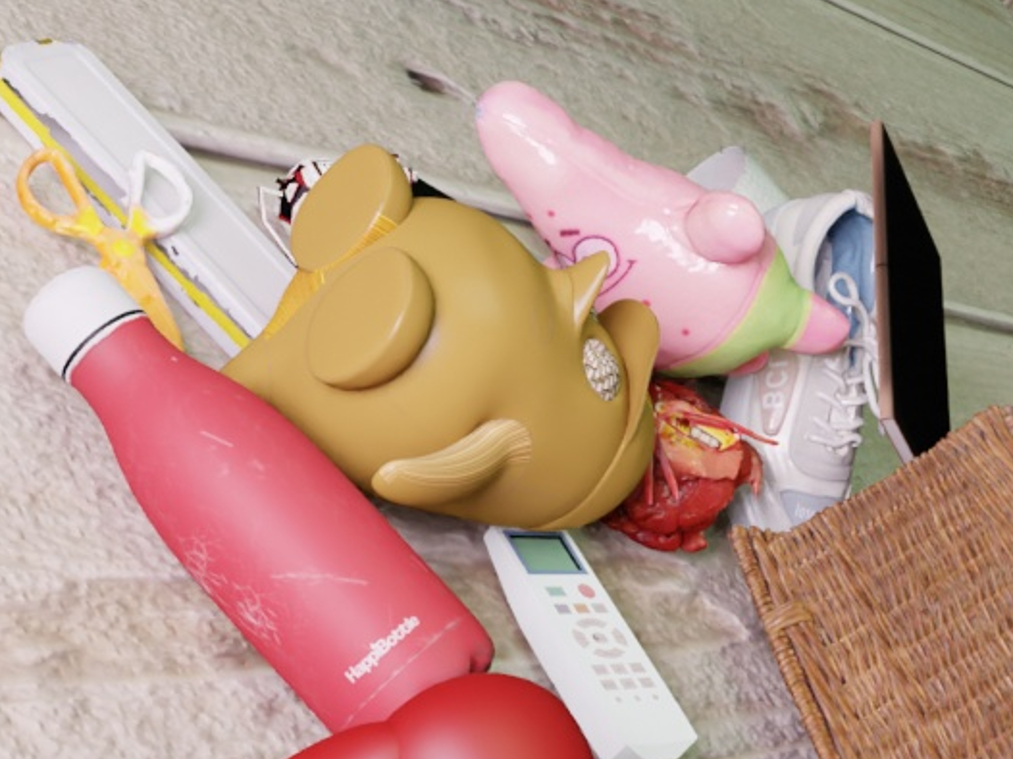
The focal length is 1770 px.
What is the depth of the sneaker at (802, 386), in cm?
105.9
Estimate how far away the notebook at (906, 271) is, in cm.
104.7
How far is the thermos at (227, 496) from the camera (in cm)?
72.0
